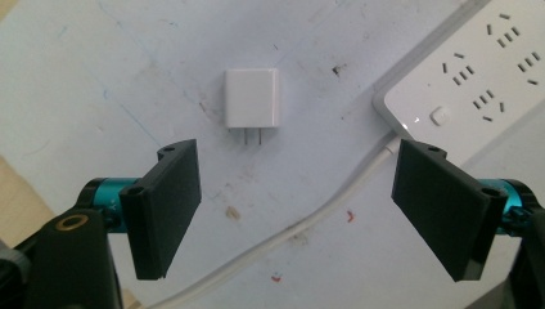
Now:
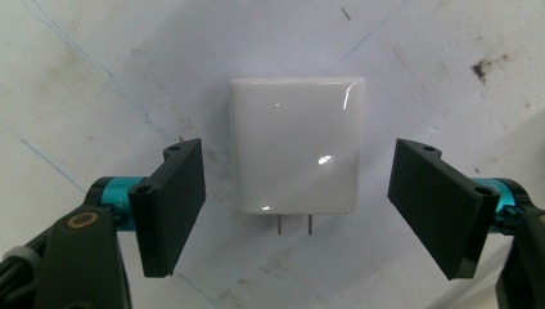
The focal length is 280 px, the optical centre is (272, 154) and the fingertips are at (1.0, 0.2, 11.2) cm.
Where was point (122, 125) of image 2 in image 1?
[172, 97]
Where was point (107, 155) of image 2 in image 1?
[162, 111]
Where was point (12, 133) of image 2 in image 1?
[116, 101]
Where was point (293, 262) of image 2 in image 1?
[255, 171]
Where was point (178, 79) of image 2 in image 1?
[200, 74]
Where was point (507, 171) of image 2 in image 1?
[355, 118]
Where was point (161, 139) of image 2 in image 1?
[190, 104]
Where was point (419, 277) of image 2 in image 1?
[323, 179]
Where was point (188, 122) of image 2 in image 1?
[204, 95]
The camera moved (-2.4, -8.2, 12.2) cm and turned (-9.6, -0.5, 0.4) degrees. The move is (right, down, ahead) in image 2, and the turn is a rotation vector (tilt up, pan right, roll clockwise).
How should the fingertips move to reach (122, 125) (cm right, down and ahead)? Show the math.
In image 1: (172, 97)
Lens distortion: small
With the camera's turn undone = (172, 97) rotated by (9.6, 0.5, -0.4) degrees = (169, 47)
Disparity in y = 47 - 125 = -78 px
Pixels from centre = 47 - 154 = -107 px
Depth = (focal length · move down - pixels from centre · move ahead) / disparity = (280 · (-8.2) - (-107) · 12.2) / (-78) = (-2296 - (-1305.4)) / (-78) = -990.6 / (-78) = 12.7 cm
Right of the camera = (x - centre x) · depth / focal length = (122 - 272) · 12.7 / 280 = -6.8 cm
Down from the camera = (y - centre y) · depth / focal length = (125 - 154) · 12.7 / 280 = -1.3 cm
From the fingertips = (right, down, depth) - fingertips = (-6.8, -1.3, 12.7) - (1.0, 0.2, 11.2) = (-7.8, -1.5, 1.5) cm
Would closing now pinch that exact spot? no
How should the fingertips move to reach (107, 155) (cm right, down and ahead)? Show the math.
In image 1: (162, 111)
Lens distortion: small
With the camera's turn undone = (162, 111) rotated by (9.6, 0.5, -0.4) degrees = (160, 62)
Disparity in y = 62 - 155 = -93 px
Pixels from centre = 62 - 154 = -92 px
Depth = (focal length · move down - pixels from centre · move ahead) / disparity = (280 · (-8.2) - (-92) · 12.2) / (-93) = (-2296 - (-1122.4)) / (-93) = -1173.6 / (-93) = 12.6 cm
Right of the camera = (x - centre x) · depth / focal length = (107 - 272) · 12.6 / 280 = -7.4 cm
Down from the camera = (y - centre y) · depth / focal length = (155 - 154) · 12.6 / 280 = 0.0 cm
From the fingertips = (right, down, depth) - fingertips = (-7.4, 0.0, 12.6) - (1.0, 0.2, 11.2) = (-8.4, -0.2, 1.4) cm
Would closing now pinch that exact spot? no
